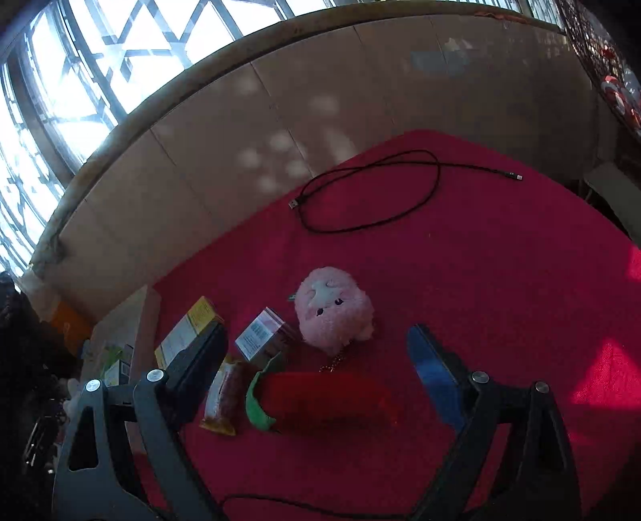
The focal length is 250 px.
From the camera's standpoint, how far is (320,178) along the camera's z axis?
426mm

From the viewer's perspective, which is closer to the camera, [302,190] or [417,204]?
[417,204]

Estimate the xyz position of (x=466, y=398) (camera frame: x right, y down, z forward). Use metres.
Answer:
(0.049, 0.045, 0.062)

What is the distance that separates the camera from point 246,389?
8.42 inches

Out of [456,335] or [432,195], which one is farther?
[432,195]

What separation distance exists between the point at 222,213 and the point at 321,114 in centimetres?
25.5

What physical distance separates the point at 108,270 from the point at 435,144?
0.71 meters

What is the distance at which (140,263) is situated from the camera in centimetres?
42.7

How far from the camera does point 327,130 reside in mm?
401

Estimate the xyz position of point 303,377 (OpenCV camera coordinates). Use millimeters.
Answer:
(-10, 79, 155)

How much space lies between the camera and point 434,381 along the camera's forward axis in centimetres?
7.9

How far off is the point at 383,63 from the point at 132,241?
602 mm

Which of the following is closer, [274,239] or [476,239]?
[476,239]

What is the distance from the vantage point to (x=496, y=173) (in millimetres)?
251

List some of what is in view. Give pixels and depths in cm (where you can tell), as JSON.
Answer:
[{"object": "red chilli plush", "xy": [321, 397], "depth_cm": 14.5}, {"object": "snack bar", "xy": [224, 395], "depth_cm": 19.4}, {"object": "pink plush pig", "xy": [333, 311], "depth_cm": 18.7}, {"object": "black cable", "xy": [435, 175]}, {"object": "small box", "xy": [265, 337], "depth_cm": 20.7}]

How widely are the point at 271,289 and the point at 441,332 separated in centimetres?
19.7

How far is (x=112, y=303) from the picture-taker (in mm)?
450

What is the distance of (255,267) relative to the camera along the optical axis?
338 millimetres
